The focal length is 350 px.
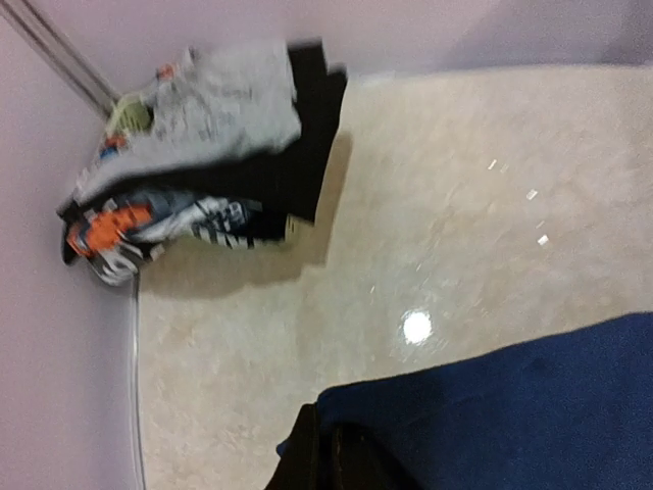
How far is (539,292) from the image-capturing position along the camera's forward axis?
0.302 metres

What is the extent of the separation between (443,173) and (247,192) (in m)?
0.229

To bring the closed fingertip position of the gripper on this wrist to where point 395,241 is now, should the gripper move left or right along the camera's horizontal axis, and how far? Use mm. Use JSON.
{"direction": "right", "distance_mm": 73}

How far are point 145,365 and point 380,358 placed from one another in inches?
10.79

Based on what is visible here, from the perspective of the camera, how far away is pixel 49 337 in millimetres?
287

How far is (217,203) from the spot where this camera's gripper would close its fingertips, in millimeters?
190

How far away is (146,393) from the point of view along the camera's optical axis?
1.143 ft

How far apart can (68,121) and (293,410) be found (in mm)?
450

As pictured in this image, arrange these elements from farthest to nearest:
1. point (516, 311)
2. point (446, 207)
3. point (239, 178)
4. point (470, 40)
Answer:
point (470, 40), point (446, 207), point (516, 311), point (239, 178)

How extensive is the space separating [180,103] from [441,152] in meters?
0.325

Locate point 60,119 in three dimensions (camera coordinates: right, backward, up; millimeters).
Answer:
(-340, -341, 155)

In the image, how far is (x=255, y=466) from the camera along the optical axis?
0.298 meters

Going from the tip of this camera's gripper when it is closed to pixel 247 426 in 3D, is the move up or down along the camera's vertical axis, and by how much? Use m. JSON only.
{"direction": "down", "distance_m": 0.138}

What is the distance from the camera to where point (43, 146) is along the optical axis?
0.313m

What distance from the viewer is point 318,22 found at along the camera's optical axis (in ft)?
1.207

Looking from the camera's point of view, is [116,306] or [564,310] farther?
[116,306]

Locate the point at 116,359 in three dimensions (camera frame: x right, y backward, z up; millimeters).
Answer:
(-262, -369, -151)

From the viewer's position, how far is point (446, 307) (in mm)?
319

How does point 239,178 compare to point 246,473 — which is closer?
point 239,178

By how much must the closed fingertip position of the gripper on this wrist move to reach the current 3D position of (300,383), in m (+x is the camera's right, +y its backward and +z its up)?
(-0.024, -0.230, -0.088)

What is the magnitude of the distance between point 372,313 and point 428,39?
1.163 ft

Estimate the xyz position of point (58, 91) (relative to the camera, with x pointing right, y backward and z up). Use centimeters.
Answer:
(-34.8, -33.5, 19.5)

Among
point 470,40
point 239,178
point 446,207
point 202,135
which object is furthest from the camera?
point 470,40

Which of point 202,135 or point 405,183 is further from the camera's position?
point 405,183

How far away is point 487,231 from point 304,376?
238 mm

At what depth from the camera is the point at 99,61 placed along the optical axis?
35.9 cm

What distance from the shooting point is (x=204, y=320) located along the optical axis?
36.7cm
